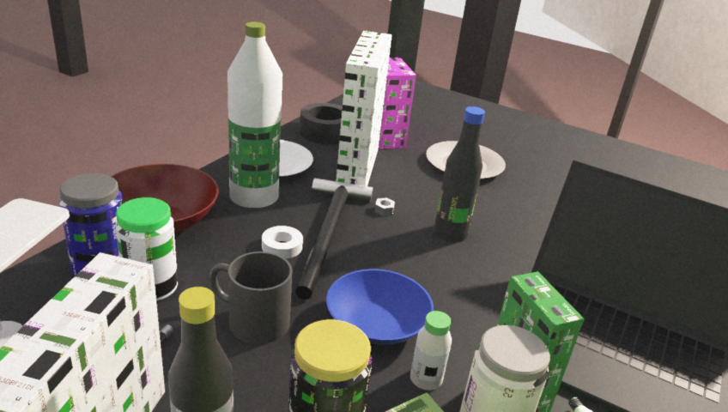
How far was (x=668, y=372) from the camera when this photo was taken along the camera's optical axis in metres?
0.849

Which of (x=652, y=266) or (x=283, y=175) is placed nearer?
(x=652, y=266)

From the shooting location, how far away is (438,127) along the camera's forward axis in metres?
1.493

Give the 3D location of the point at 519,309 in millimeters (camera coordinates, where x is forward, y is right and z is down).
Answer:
(728, 179, 119)

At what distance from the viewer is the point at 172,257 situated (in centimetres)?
87.5

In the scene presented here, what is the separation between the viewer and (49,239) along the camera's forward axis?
2232 mm

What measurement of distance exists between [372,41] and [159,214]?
54.8 centimetres

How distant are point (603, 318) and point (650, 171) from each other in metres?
0.600

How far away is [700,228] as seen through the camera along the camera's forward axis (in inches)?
36.26

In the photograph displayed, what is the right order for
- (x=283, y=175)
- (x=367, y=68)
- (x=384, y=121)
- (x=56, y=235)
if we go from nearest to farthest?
1. (x=367, y=68)
2. (x=283, y=175)
3. (x=384, y=121)
4. (x=56, y=235)

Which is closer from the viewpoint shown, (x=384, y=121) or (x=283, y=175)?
(x=283, y=175)

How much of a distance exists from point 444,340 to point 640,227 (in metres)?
0.392

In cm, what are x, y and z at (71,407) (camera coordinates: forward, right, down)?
(55.9, -25.8, 17.7)

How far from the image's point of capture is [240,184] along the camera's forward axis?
1097 mm

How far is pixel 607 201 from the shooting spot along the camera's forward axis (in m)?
0.972

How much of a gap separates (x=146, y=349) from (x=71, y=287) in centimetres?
11.3

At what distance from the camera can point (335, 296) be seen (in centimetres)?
89.5

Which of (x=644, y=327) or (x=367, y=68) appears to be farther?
(x=367, y=68)

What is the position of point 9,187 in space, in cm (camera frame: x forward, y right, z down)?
(249.2, -139.0, -7.2)

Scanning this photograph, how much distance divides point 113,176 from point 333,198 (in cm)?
37.1

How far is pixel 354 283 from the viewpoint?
92.6 cm

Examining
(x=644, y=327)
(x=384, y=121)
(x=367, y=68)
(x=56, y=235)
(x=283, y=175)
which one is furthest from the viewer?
(x=56, y=235)

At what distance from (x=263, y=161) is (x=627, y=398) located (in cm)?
65.5
